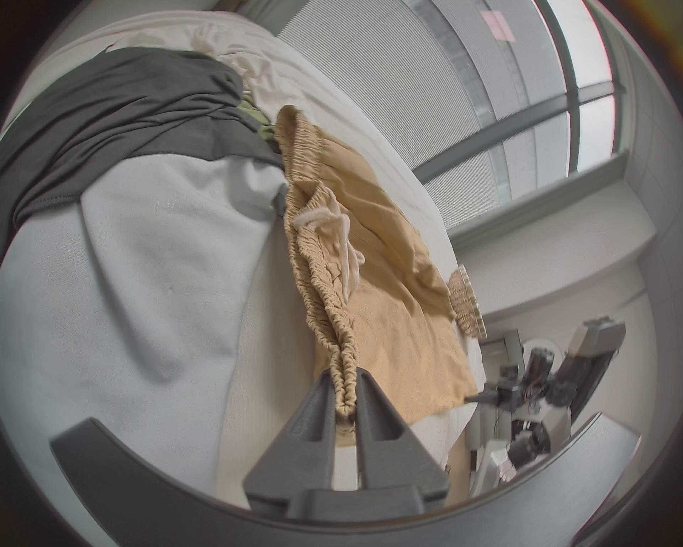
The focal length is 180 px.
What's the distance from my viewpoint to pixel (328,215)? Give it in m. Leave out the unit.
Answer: 0.134
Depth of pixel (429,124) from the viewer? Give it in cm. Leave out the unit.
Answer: 96.4
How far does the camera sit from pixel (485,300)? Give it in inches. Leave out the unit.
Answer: 64.7
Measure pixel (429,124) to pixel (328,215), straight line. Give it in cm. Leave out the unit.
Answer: 141.5
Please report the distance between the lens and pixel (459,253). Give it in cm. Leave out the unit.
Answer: 191.0
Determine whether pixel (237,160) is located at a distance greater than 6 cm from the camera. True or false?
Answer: true
